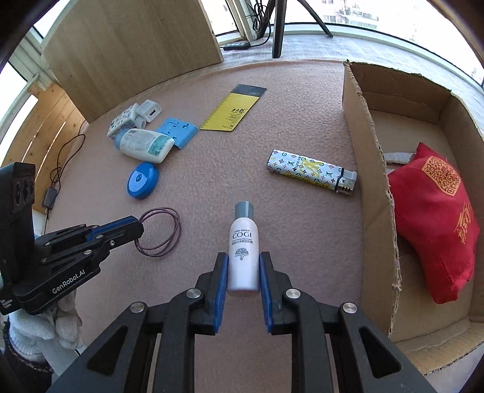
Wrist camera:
**Question:** would the white bottle at <242, 283> be more than 3 centimetres across
True or false?
**Answer:** False.

**Question:** Guess how far the blue holder at <182, 131> is from the lens. No need to be exact.
**Answer:** 22 centimetres.

**Question:** Depth to the cardboard box at <390, 118>, please. No need to be exact.
**Answer:** 15 centimetres.

